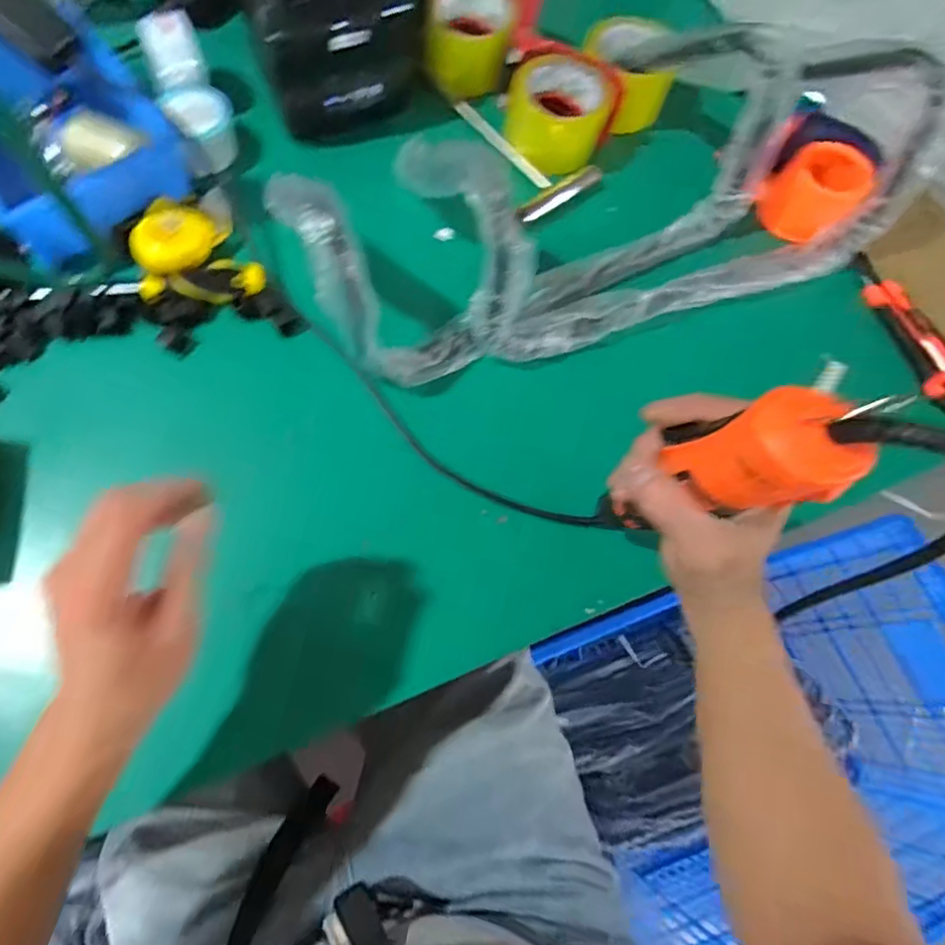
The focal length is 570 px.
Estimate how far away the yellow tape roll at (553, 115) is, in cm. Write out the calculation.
Endpoints: (559, 53), (559, 177)
Physical size: about 13.2 cm
Size in pixels = 177 - 53 = 124 px
Distance from the camera = focal length * physical size / size in pixels = 570 * 13.2 / 124 = 60.7 cm
